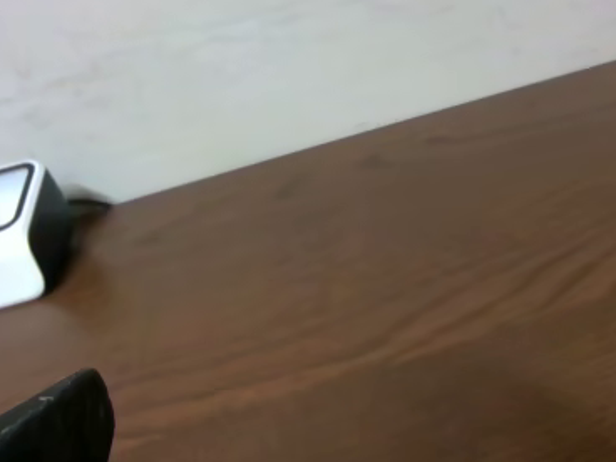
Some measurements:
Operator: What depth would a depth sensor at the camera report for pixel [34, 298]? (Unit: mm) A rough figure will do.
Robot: 500 mm
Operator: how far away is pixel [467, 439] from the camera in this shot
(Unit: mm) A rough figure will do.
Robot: 264 mm
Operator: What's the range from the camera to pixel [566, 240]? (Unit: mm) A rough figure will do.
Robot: 360 mm
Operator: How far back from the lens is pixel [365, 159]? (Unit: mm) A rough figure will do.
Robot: 547 mm
